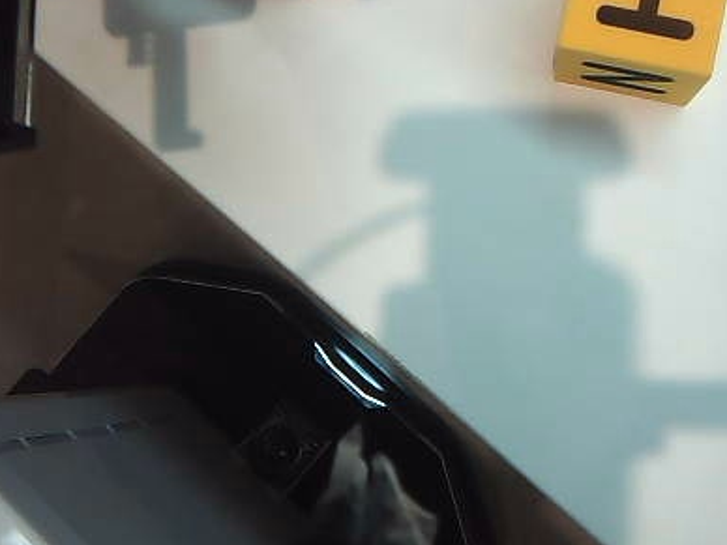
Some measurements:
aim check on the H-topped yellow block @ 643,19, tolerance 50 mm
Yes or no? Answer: no
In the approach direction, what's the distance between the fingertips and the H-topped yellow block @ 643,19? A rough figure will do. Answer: 19 cm
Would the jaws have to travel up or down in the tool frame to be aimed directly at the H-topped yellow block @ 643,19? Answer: down
